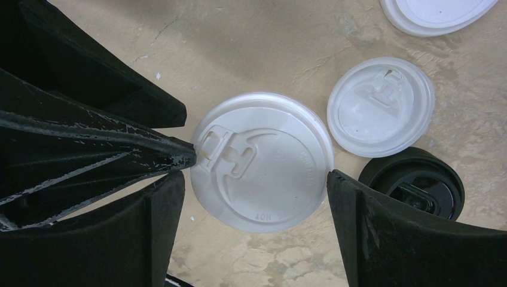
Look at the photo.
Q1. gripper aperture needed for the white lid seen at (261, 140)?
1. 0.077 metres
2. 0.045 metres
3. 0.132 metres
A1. 1

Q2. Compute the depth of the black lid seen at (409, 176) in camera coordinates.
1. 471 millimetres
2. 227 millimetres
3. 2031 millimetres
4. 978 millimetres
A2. 2

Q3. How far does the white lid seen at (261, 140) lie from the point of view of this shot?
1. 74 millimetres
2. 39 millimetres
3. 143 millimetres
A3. 3

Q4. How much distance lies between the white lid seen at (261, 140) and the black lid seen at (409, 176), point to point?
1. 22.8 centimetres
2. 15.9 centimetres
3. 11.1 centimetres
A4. 2

